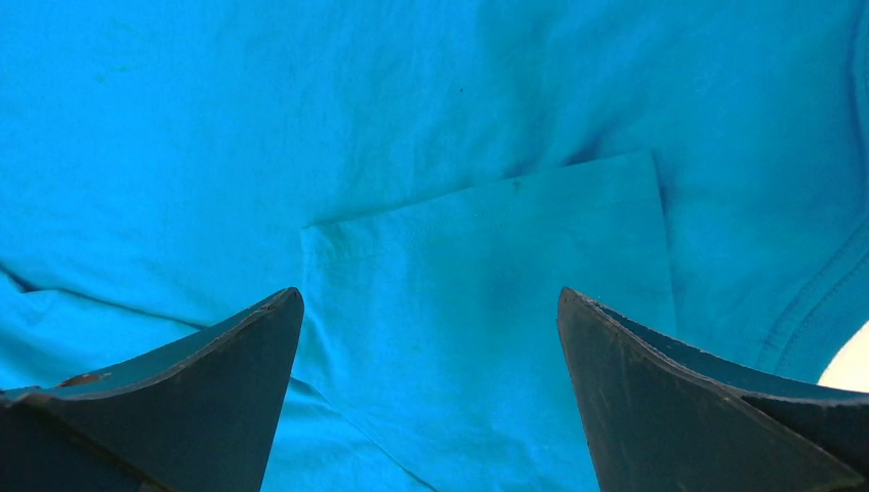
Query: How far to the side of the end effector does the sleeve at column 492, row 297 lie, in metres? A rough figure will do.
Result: 0.03 m to the right.
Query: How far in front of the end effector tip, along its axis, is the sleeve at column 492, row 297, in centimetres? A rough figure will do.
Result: Approx. 3 cm.
